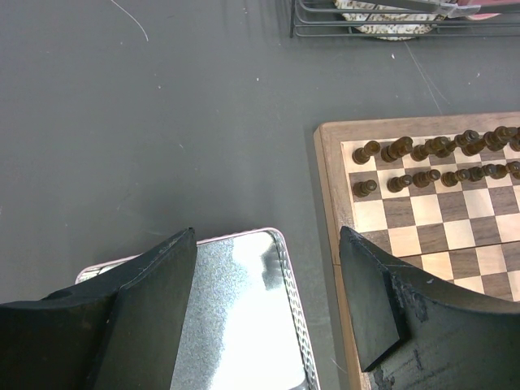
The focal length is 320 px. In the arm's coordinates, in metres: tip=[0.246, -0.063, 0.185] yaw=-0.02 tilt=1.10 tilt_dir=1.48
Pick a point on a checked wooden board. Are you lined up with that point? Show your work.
Checked wooden board: at (457, 231)
Spot straight below the gripper: (243, 253)
Offset right in the picture ≈ 0.216 m
Offset up in the picture ≈ 0.022 m
Picture right, in the arm's axes = (cos(yaw), sin(yaw)) = (cos(-0.02), sin(-0.02)) = (1.000, -0.020)
Picture up, in the arm's axes = (-sin(yaw), cos(yaw)) = (0.020, 1.000)
Move = offset right · picture right + offset up · picture up = 0.216 · (1.000, -0.020) + 0.022 · (0.020, 1.000) = (0.216, 0.018) m
Target = tip + move = (0.246, -0.063) + (0.216, 0.018) = (0.462, -0.045) m
Distance to move = √(0.216² + 0.018²) = 0.217 m
Lined up (within 0.02 m)? 0.217 ≥ 0.02, so no
